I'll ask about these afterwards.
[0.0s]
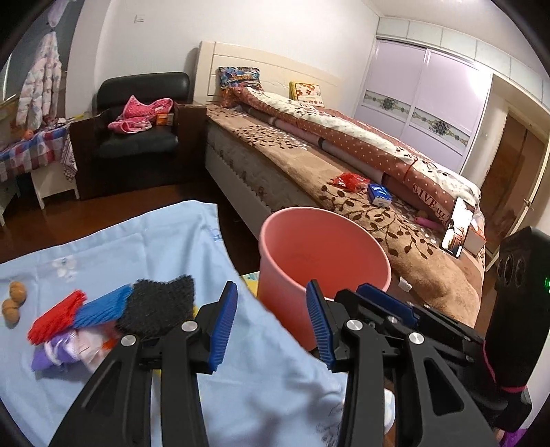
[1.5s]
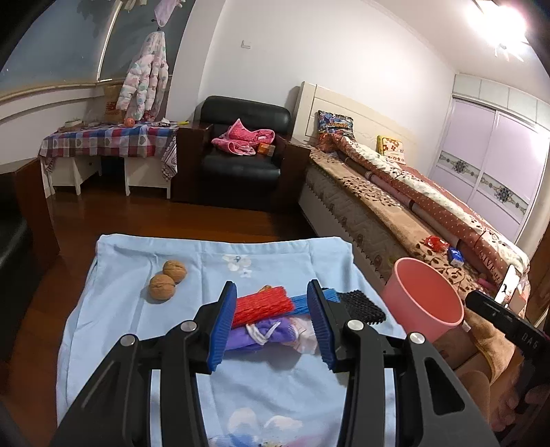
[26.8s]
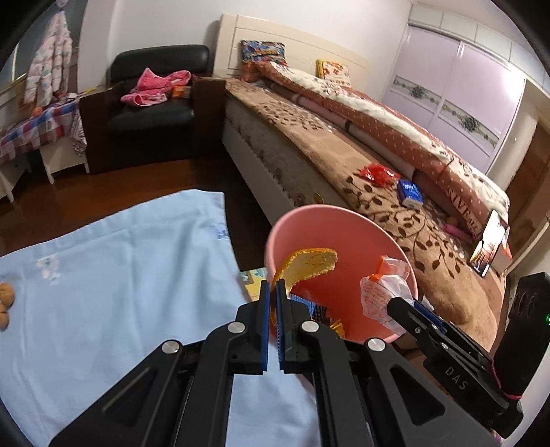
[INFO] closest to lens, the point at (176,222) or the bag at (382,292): bag at (382,292)
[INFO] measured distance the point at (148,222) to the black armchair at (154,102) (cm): 121.9
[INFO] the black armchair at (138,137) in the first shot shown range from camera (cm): 101.2
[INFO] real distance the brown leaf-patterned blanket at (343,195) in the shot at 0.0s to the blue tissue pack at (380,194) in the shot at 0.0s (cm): 10.7
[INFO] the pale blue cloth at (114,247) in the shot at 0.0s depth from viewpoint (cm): 25.5
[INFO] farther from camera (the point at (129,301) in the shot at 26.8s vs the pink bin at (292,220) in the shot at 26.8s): pink bin at (292,220) in the shot at 26.8s
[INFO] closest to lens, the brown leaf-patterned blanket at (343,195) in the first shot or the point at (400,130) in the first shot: brown leaf-patterned blanket at (343,195) in the first shot
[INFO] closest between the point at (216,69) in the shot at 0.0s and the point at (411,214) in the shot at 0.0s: point at (411,214) in the shot at 0.0s
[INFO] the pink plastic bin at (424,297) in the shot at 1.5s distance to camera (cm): 45.6
